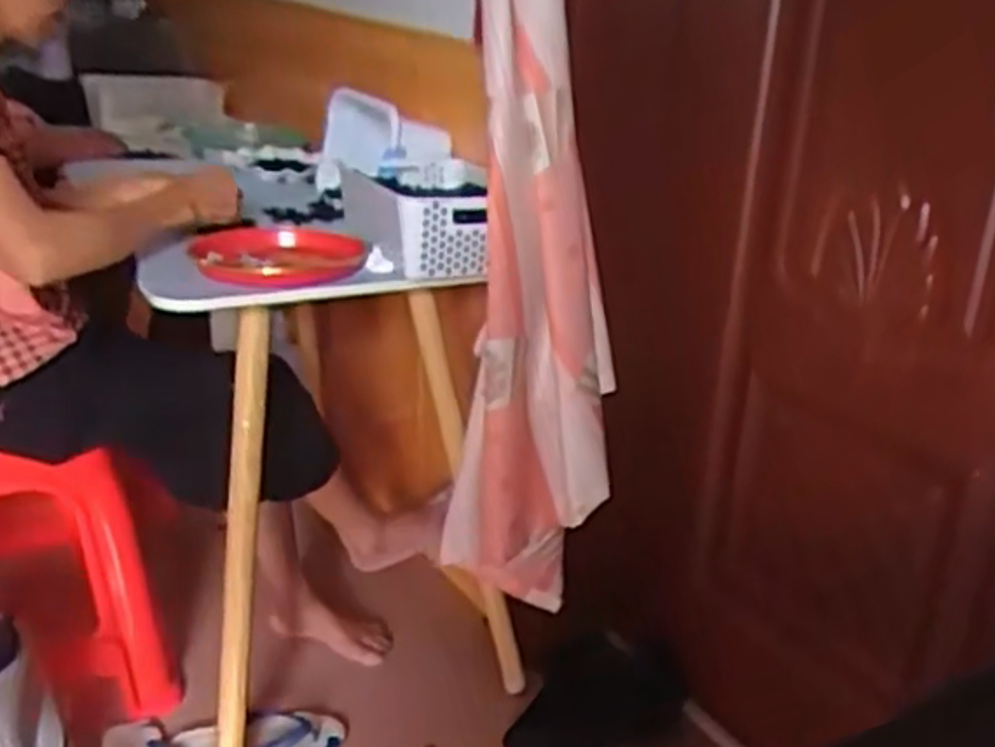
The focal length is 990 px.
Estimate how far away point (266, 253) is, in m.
1.28
